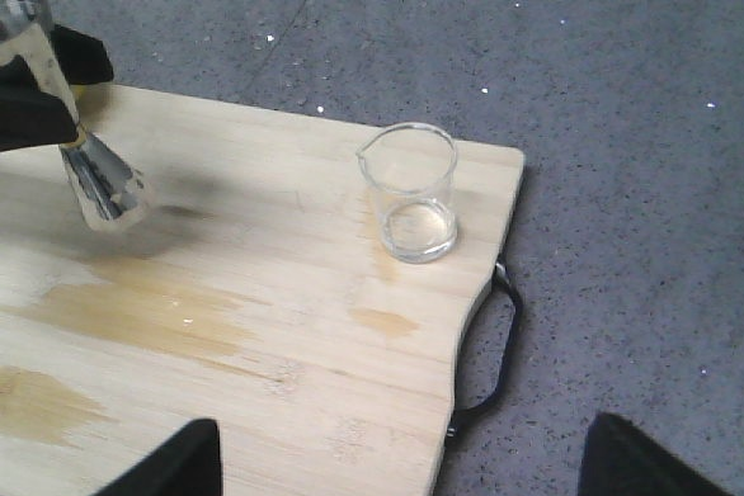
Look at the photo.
Question: What's the fingertip-to-target distance if the target is the wooden board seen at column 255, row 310?
Answer: The wooden board lies roughly 0.229 m from the fingertips.

